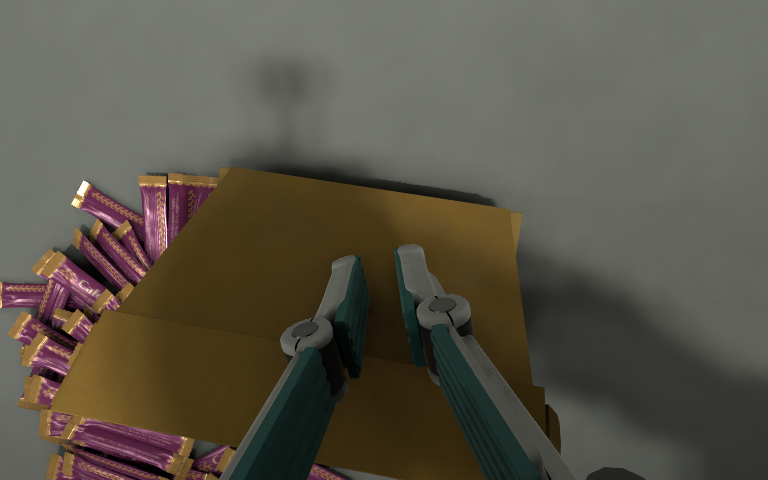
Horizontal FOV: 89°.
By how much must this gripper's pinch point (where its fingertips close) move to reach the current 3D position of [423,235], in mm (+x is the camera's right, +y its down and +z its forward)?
(24, -25, 61)

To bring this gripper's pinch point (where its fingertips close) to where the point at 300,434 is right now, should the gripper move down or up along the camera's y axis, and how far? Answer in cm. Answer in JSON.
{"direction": "down", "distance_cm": 2.9}

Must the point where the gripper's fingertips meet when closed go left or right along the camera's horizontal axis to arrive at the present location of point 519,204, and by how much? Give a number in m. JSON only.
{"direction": "right", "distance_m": 0.106}

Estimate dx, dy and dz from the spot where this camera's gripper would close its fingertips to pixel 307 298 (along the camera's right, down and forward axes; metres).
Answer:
(-0.036, 0.007, 0.021)

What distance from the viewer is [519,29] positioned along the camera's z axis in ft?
0.996

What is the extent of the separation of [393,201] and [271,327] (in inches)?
4.51

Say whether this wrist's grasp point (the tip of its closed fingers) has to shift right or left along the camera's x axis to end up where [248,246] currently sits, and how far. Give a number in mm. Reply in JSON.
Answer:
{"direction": "left", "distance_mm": 73}

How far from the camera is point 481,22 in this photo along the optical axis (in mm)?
305

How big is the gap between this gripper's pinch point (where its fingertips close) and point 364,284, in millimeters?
14

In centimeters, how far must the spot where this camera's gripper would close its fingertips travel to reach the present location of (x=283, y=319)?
4.9

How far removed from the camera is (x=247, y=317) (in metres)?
0.182

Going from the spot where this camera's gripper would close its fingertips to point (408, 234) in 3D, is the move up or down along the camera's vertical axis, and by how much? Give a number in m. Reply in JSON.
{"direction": "up", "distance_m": 0.025}

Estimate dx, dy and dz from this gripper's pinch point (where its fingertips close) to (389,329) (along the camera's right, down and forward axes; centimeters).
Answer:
(0.4, 2.0, 1.2)

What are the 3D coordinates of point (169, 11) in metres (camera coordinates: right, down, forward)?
(-0.175, -0.186, 0.320)

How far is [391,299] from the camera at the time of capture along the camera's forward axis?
196 mm

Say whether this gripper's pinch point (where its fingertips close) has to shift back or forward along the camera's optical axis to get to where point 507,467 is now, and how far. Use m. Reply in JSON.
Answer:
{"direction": "back", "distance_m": 0.099}

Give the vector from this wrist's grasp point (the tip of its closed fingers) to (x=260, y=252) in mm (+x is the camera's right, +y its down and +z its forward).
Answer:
(-66, -15, 41)

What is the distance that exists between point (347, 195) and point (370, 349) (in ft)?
0.371

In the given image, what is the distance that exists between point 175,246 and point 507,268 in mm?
181

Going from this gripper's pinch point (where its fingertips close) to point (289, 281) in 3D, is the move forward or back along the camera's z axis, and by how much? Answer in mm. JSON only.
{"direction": "forward", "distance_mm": 28}
